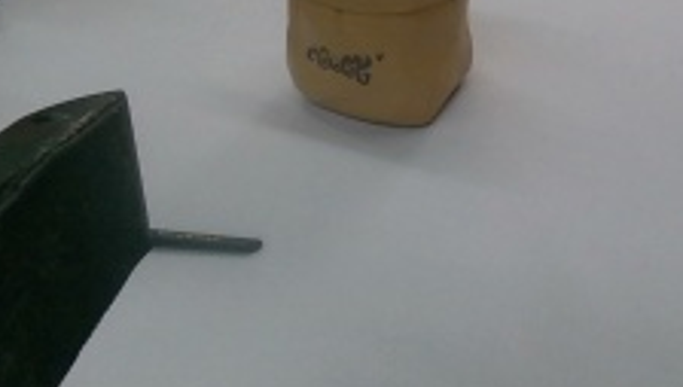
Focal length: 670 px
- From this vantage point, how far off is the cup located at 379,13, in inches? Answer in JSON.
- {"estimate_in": 10.1}
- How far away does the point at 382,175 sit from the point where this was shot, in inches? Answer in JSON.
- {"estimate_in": 10.8}
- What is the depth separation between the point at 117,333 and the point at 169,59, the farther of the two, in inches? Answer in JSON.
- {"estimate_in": 5.3}
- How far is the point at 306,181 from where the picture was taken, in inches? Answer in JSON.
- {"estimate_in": 11.0}
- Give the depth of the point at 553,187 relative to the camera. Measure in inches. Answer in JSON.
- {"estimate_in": 10.0}
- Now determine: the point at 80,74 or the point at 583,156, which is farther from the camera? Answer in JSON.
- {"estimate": "point at 80,74"}
